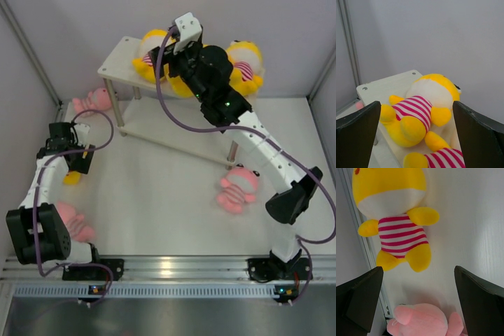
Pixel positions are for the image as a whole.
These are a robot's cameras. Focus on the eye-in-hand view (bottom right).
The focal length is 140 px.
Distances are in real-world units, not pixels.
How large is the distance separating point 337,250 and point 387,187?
21.3cm

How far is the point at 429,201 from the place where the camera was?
0.24 m

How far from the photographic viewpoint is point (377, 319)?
1.304 feet

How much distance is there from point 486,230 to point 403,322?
21.3 cm

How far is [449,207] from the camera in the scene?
232 mm

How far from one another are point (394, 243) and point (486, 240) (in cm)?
15.1

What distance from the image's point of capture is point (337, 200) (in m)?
0.31

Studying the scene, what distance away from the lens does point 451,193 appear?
0.22 metres

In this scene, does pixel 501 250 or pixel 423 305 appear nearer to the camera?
pixel 501 250

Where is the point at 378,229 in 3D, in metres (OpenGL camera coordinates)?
(-0.065, 0.035, -0.215)

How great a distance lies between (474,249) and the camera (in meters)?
0.24

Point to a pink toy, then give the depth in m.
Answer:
(422, 320), 0.237 m

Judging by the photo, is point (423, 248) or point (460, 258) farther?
point (460, 258)

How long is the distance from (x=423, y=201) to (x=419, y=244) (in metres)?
0.09

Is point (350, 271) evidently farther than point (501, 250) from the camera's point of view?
Yes

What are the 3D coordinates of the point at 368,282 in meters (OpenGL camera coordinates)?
(-0.041, -0.024, -0.105)

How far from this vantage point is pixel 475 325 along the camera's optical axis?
95mm

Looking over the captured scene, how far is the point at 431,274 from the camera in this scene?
281 mm
